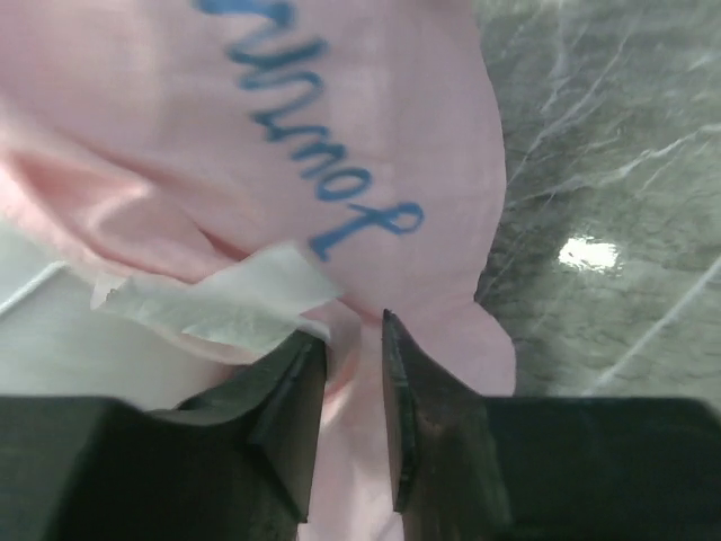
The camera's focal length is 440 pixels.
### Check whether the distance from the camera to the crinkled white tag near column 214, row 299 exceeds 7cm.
Yes

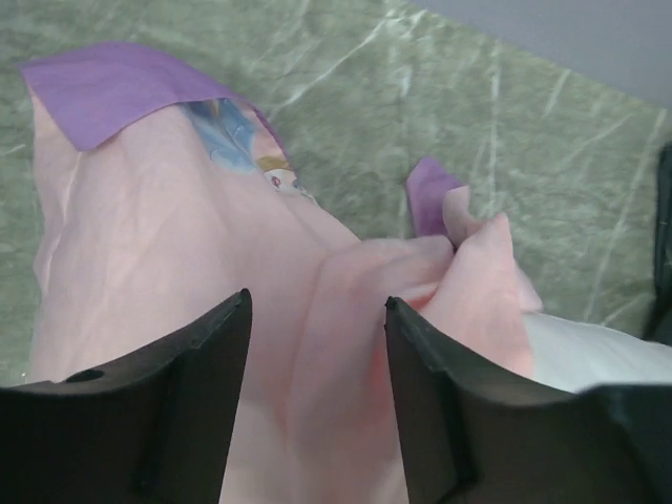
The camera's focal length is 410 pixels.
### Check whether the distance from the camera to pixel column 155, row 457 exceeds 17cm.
No

